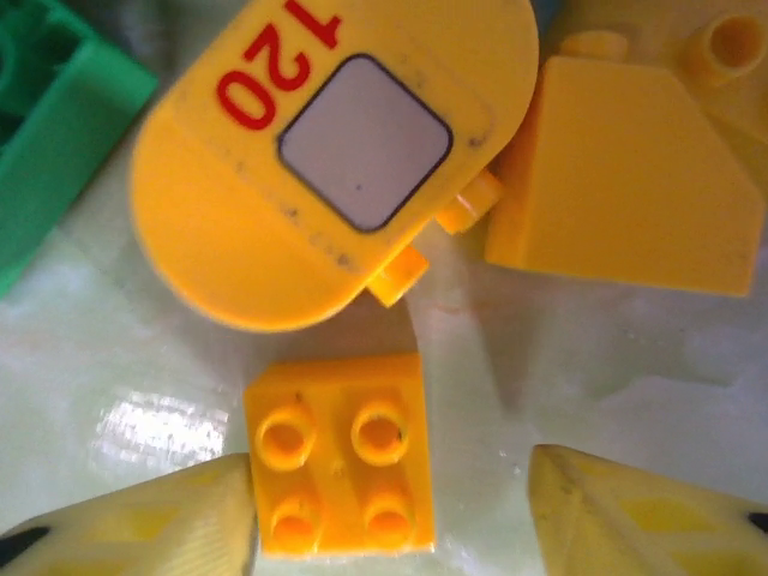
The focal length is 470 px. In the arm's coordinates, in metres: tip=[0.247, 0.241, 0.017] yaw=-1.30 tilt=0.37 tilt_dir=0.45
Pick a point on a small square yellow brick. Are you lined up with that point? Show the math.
Small square yellow brick: pixel (339, 457)
Going straight down, the gripper lands at: (396, 471)
Gap right in the image ≈ -0.009 m
Gap up in the image ≈ 0.009 m
Image right, in the arm's axes = (cos(yaw), sin(yaw)) = (cos(-1.30), sin(-1.30)) = (0.267, -0.964)
Image up, in the arm's axes = (-sin(yaw), cos(yaw)) = (0.964, 0.267)
Move = gap right × image right + gap up × image up = -0.009 × (0.267, -0.964) + 0.009 × (0.964, 0.267) = (0.006, 0.011) m
New position = tip + move = (0.247, 0.241) + (0.006, 0.011) = (0.253, 0.252) m
Distance to move = √(0.006² + 0.011²) = 0.013 m
Lined up (within 0.02 m)? 0.013 < 0.02, so yes
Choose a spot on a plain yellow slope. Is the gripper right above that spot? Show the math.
Plain yellow slope: pixel (629, 180)
Going straight down, the gripper lands at: (396, 471)
Gap right in the image ≈ 0.034 m
Gap up in the image ≈ 0.052 m
Image right, in the arm's axes = (cos(yaw), sin(yaw)) = (cos(-1.30), sin(-1.30)) = (0.267, -0.964)
Image up, in the arm's axes = (-sin(yaw), cos(yaw)) = (0.964, 0.267)
Move = gap right × image right + gap up × image up = 0.034 × (0.267, -0.964) + 0.052 × (0.964, 0.267) = (0.059, -0.019) m
New position = tip + move = (0.247, 0.241) + (0.059, -0.019) = (0.306, 0.222) m
Distance to move = √(0.059² + (-0.019)²) = 0.062 m
Lined up (within 0.02 m)? 0.062 ≥ 0.02, so no
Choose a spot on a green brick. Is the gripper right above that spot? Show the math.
Green brick: pixel (48, 132)
Going straight down, the gripper lands at: (396, 471)
Gap right in the image ≈ -0.055 m
Gap up in the image ≈ 0.065 m
Image right, in the arm's axes = (cos(yaw), sin(yaw)) = (cos(-1.30), sin(-1.30)) = (0.267, -0.964)
Image up, in the arm's axes = (-sin(yaw), cos(yaw)) = (0.964, 0.267)
Move = gap right × image right + gap up × image up = -0.055 × (0.267, -0.964) + 0.065 × (0.964, 0.267) = (0.048, 0.070) m
New position = tip + move = (0.247, 0.241) + (0.048, 0.070) = (0.295, 0.311) m
Distance to move = √(0.048² + 0.070²) = 0.085 m
Lined up (within 0.02 m)? 0.085 ≥ 0.02, so no
